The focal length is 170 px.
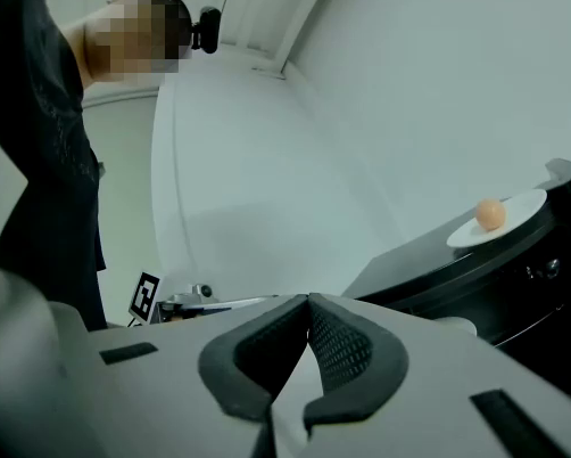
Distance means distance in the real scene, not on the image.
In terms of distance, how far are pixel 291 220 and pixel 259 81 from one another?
1.17 m

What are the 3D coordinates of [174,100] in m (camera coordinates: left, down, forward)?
(0.637, -0.669, 0.727)

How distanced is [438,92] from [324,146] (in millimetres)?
705

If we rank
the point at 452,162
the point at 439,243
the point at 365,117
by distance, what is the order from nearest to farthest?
the point at 439,243 → the point at 452,162 → the point at 365,117

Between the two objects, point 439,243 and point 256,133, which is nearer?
point 439,243

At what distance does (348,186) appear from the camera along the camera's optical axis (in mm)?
932

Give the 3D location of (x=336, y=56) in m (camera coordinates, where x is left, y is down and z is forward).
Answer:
(-0.287, -1.118, 0.762)

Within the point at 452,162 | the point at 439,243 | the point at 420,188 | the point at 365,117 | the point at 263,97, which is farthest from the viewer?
the point at 263,97

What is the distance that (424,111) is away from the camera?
491 millimetres

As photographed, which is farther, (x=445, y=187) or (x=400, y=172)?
(x=400, y=172)

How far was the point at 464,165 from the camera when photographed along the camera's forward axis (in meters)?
0.43

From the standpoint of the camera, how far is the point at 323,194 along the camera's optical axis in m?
0.84

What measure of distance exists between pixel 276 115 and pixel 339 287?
1045 mm

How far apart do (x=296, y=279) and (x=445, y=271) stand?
528 mm

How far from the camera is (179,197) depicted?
590 millimetres

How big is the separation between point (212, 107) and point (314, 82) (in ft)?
2.47

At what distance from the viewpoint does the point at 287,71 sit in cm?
113.9

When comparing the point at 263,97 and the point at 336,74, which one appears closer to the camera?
the point at 336,74

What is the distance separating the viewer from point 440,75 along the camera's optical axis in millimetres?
362

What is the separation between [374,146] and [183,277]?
101.6 cm

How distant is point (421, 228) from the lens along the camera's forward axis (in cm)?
66.8

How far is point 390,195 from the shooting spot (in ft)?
2.50

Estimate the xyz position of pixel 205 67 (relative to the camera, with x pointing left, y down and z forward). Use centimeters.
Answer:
(64.7, -115.0, 91.8)
